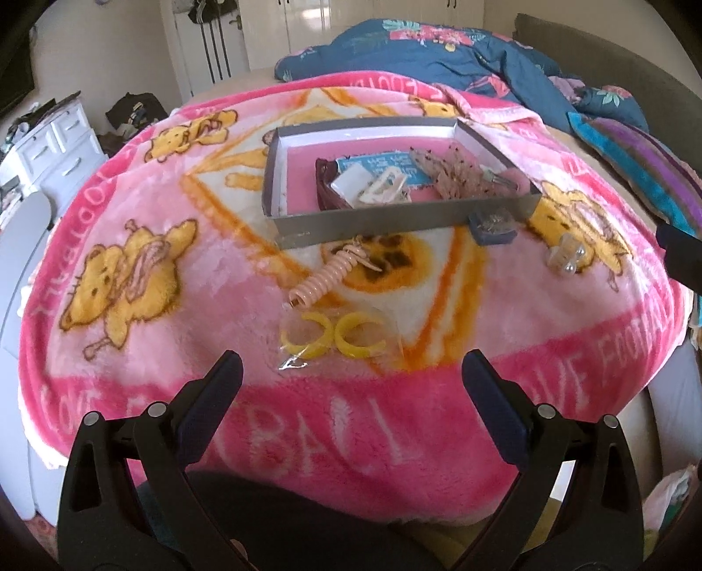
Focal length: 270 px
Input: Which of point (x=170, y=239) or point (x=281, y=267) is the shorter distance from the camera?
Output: Point (x=281, y=267).
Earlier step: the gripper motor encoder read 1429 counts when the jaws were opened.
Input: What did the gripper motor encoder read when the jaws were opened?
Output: It read 1429 counts.
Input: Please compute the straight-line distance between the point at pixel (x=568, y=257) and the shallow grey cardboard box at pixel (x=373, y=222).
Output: 201 mm.
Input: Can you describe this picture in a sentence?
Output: A gripper reaches over a bed covered with a pink bear-print blanket, where a shallow box of small items sits with a few more small things lying around it.
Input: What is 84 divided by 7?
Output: 84 divided by 7 is 12.
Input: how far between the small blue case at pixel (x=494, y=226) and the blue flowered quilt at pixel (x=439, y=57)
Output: 548 mm.
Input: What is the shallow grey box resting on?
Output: The pink blanket
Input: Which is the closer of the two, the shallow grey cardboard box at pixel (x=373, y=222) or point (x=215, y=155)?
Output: The shallow grey cardboard box at pixel (x=373, y=222).
